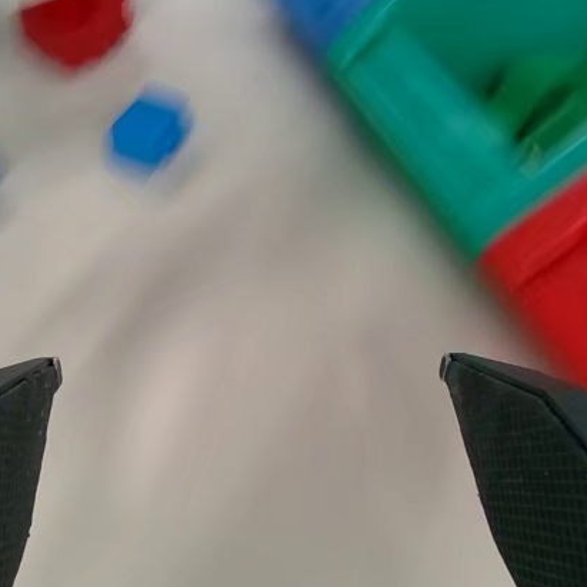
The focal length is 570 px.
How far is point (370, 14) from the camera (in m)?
0.229
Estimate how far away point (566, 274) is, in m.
0.170
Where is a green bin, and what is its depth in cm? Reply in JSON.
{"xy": [414, 64], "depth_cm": 21.6}
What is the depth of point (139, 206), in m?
0.222
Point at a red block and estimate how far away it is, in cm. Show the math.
Location: (74, 26)
Opposite edges: (22, 27), (127, 27)
Size in pixels = 127 - 22 = 105 px
Physical size: about 5.0 cm
Depth = focal length * physical size / size in pixels = 570 * 5.0 / 105 = 27.1 cm
